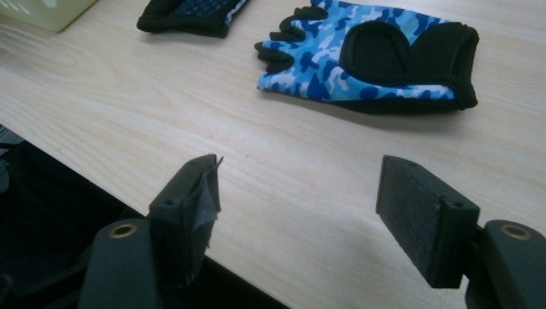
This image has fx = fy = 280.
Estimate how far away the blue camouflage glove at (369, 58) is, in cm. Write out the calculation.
Real span ~ 12.3 cm
Edges: (257, 44), (470, 71)
Span in pixels = sqrt((470 - 257)**2 + (71 - 44)**2) = 215 px
Distance = focal length * real span / span in pixels = 280 * 12.3 / 215 = 16.0 cm
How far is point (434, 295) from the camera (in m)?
0.11
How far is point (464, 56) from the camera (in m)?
0.15
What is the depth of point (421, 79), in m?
0.14
